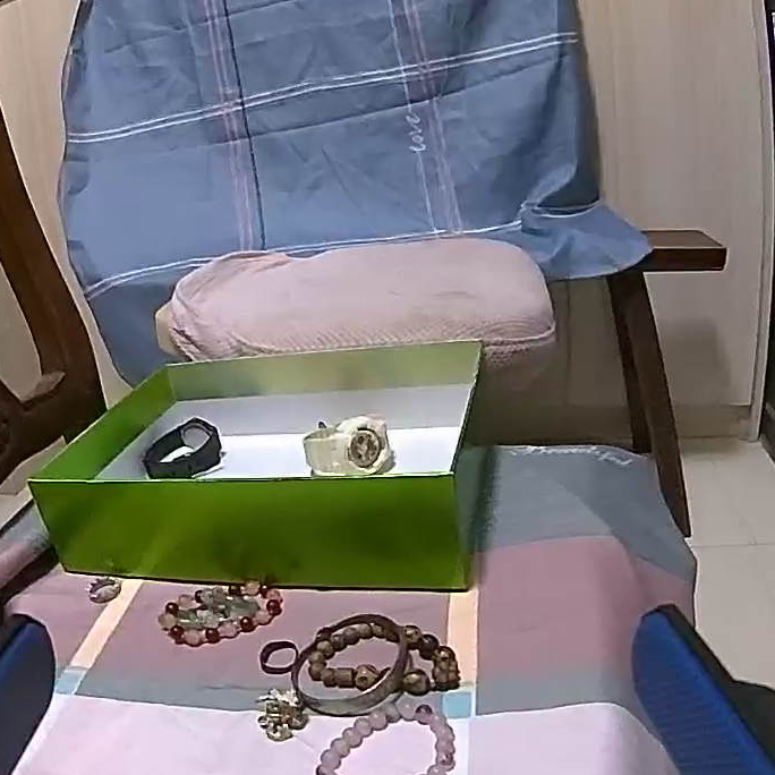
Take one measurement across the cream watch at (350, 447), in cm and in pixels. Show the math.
Physical span ≈ 6.1 cm
Edges: (304, 455), (388, 441)
Apparent span = √((388 - 304)² + (455 - 441)²) = 85 px
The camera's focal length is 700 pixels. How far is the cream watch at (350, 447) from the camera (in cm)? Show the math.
Depth = focal length · physical span / apparent span = 700 · 6.1 / 85 = 50.2 cm
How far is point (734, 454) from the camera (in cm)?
123.9
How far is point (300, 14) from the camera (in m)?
1.068
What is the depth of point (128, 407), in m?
0.541
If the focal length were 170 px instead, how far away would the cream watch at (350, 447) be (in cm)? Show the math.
Depth = focal length · physical span / apparent span = 170 · 6.1 / 85 = 12.2 cm
